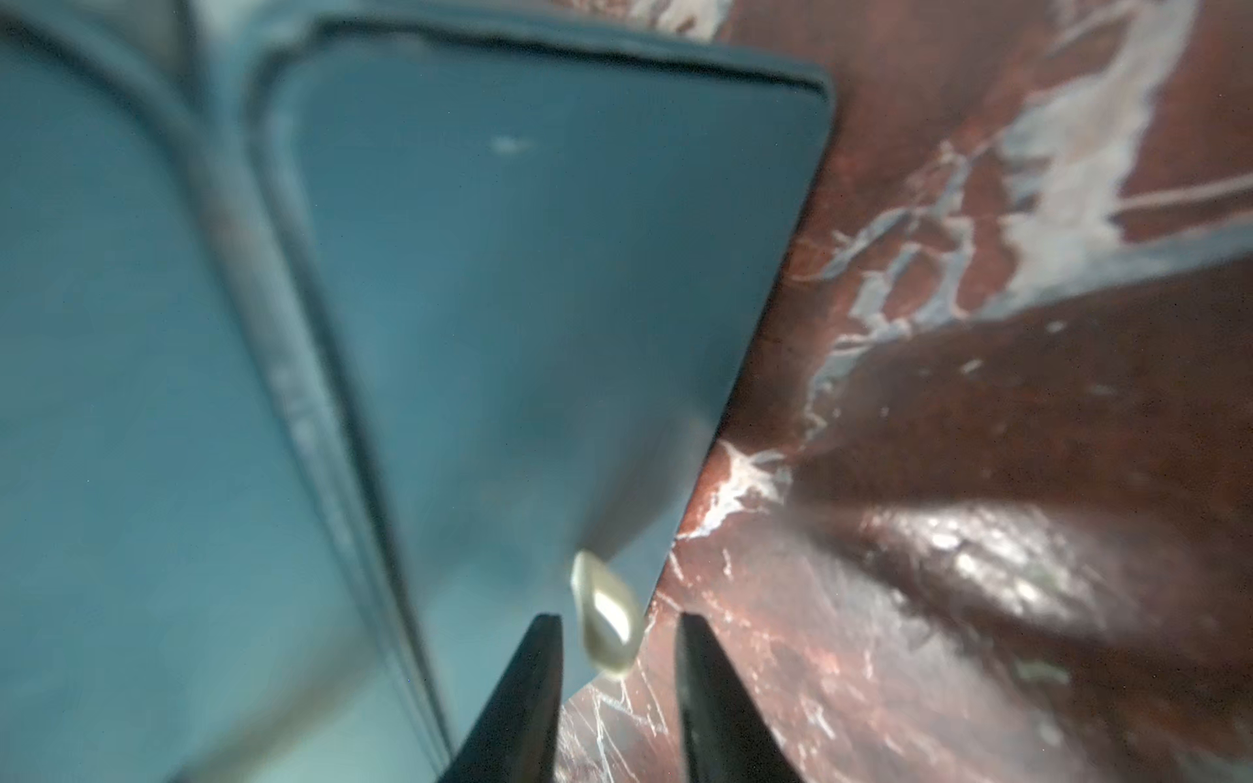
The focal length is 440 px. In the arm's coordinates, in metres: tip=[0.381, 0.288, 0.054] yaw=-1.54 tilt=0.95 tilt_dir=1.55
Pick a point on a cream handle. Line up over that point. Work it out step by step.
Cream handle: at (604, 611)
Where the gripper would land: (618, 636)
Offset right in the picture ≈ -0.003 m
Offset up in the picture ≈ 0.005 m
Picture right, in the arm's axes = (cos(yaw), sin(yaw)) = (cos(-1.54), sin(-1.54)) = (0.031, -1.000)
Picture up, in the arm's axes = (-sin(yaw), cos(yaw)) = (1.000, 0.031)
Move = offset right * picture right + offset up * picture up = -0.003 * (0.031, -1.000) + 0.005 * (1.000, 0.031) = (0.005, 0.003) m
Target = tip + move = (0.381, 0.288) + (0.005, 0.003) = (0.386, 0.291) m
Length of the move = sqrt(0.005^2 + 0.003^2) = 0.006 m
Already lined up (within 0.02 m)? 0.006 < 0.02, so yes
